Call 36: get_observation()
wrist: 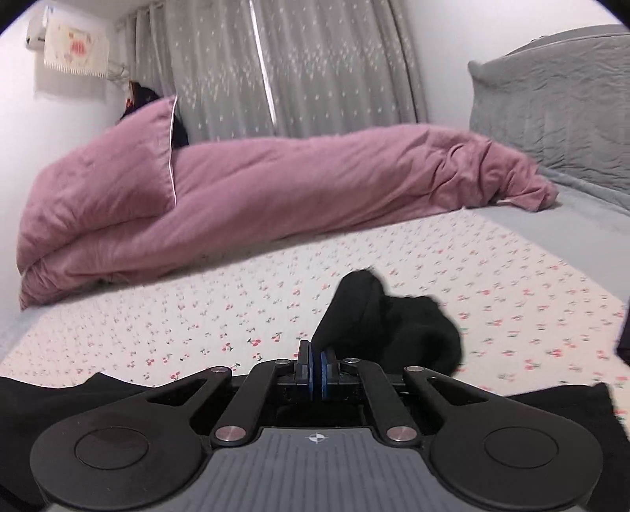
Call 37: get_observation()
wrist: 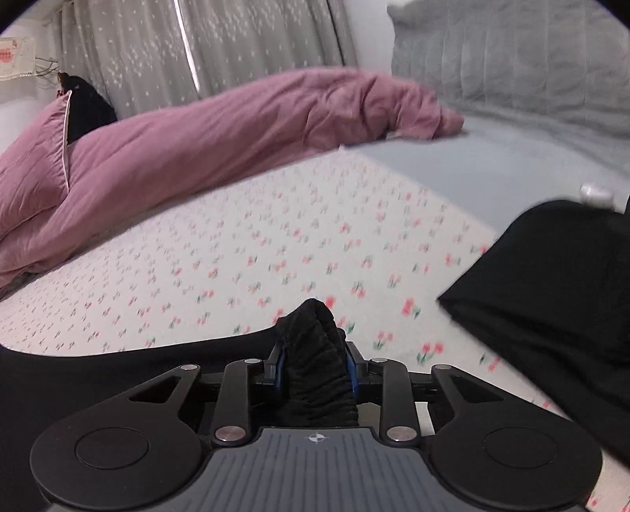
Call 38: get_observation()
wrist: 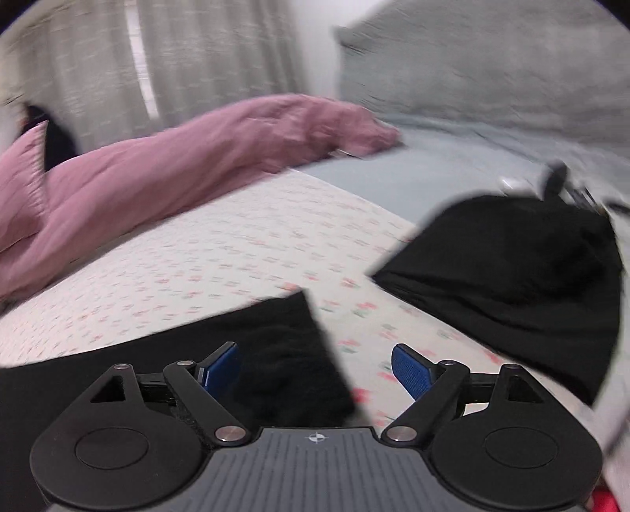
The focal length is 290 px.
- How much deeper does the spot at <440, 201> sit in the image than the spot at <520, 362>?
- Roughly 24.7 cm.
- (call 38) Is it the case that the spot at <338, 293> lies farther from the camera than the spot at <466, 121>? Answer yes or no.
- No.
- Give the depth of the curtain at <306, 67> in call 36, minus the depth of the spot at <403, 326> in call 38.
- 164.7 cm.
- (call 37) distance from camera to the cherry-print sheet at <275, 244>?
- Roughly 32.4 cm.
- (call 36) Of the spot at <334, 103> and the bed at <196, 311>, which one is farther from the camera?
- The spot at <334, 103>.
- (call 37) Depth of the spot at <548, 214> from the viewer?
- Roughly 22.4 cm.
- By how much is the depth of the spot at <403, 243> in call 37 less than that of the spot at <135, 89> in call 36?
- 145.4 cm.
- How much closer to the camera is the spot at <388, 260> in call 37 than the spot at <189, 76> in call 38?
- 147.0 cm.
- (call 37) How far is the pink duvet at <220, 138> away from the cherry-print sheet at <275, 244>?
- Roughly 39.9 cm.
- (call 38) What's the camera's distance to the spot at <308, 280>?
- Roughly 29.9 cm.
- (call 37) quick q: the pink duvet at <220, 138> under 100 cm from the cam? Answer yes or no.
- Yes.
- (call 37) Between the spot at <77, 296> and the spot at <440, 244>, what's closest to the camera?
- The spot at <440, 244>.
